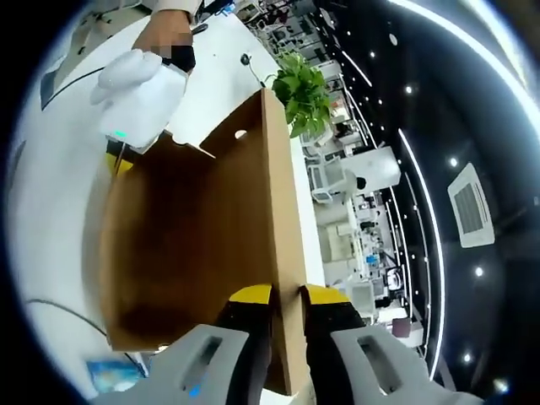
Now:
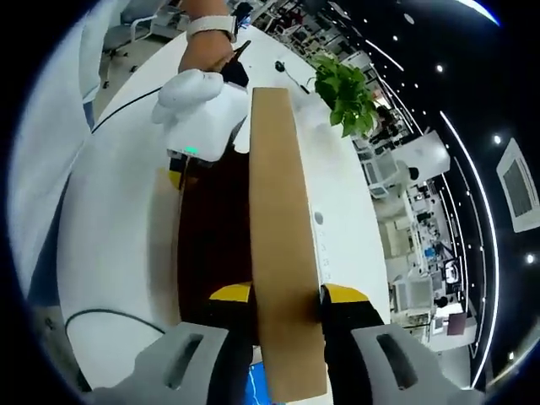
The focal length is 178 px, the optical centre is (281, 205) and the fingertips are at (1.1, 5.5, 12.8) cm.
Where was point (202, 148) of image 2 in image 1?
[130, 133]
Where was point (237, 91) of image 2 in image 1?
[175, 75]
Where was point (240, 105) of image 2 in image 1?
[175, 89]
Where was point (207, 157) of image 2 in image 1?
[134, 142]
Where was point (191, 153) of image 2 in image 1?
[120, 138]
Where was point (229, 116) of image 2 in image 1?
[162, 101]
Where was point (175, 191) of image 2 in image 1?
[109, 176]
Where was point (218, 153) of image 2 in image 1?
[146, 139]
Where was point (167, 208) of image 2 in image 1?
[102, 194]
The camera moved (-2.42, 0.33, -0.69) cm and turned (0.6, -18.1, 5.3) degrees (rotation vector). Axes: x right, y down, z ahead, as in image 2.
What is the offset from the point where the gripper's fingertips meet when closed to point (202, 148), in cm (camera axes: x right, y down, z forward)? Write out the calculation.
Match in image 1: (130, 133)
Lens distortion: too large to triangulate
Estimated depth ≈ 13.7 cm
Right of the camera ≈ -6.9 cm
Down from the camera ≈ -4.9 cm
Offset = (right, down, depth) - fingertips = (-6.9, -4.9, 13.7) - (1.1, 5.5, 12.8) = (-8.0, -10.4, 0.9) cm
Between the fingers? no
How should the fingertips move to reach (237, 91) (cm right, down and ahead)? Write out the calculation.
Match in image 1: (175, 75)
Lens distortion: too large to triangulate
Estimated depth ≈ 13.9 cm
Right of the camera ≈ -4.2 cm
Down from the camera ≈ -10.7 cm
Offset = (right, down, depth) - fingertips = (-4.2, -10.7, 13.9) - (1.1, 5.5, 12.8) = (-5.3, -16.2, 1.1) cm
Between the fingers? no
